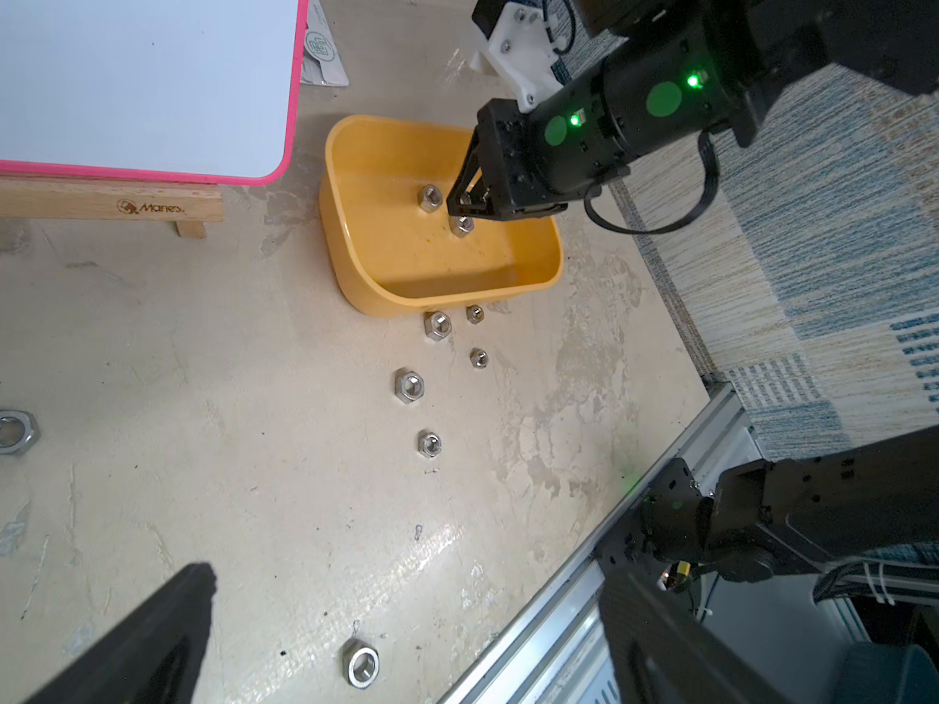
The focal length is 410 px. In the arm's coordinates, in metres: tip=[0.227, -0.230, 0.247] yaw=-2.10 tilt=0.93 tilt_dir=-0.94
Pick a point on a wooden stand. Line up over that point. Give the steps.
Wooden stand: pixel (2, 201)
Going straight down, the gripper lands at: (261, 538)
Offset right in the image ≈ -0.165 m
Offset up in the image ≈ 0.164 m
Image right, in the arm's axes = (cos(yaw), sin(yaw)) = (cos(-2.10), sin(-2.10)) = (-0.505, -0.863)
Image up, in the arm's axes = (-sin(yaw), cos(yaw)) = (0.863, -0.505)
Move = offset right * image right + offset up * image up = -0.165 * (-0.505, -0.863) + 0.164 * (0.863, -0.505) = (0.225, 0.060) m
Target = tip + move = (0.227, -0.230) + (0.225, 0.060) = (0.452, -0.170) m
Length of the move = sqrt(0.225^2 + 0.060^2) = 0.233 m
Lined up before moving (within 0.02 m)? 0.233 >= 0.02, so no
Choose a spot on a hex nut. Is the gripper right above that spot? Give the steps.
Hex nut: pixel (5, 433)
Going straight down, the gripper lands at: (261, 538)
Offset right in the image ≈ -0.151 m
Offset up in the image ≈ 0.056 m
Image right, in the arm's axes = (cos(yaw), sin(yaw)) = (cos(-2.10), sin(-2.10)) = (-0.505, -0.863)
Image up, in the arm's axes = (-sin(yaw), cos(yaw)) = (0.863, -0.505)
Move = offset right * image right + offset up * image up = -0.151 * (-0.505, -0.863) + 0.056 * (0.863, -0.505) = (0.125, 0.102) m
Target = tip + move = (0.227, -0.230) + (0.125, 0.102) = (0.352, -0.128) m
Length of the move = sqrt(0.125^2 + 0.102^2) = 0.161 m
Lined up (within 0.02 m)? 0.161 >= 0.02, so no
